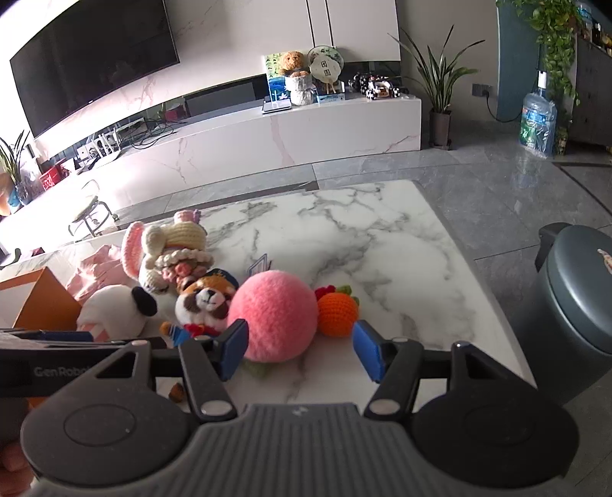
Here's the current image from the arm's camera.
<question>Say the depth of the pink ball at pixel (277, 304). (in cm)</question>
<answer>The picture puts the pink ball at pixel (277, 304) at a depth of 22.0cm.</answer>
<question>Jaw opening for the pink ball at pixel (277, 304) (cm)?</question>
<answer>The real-world width of the pink ball at pixel (277, 304) is close to 7.5cm.</answer>
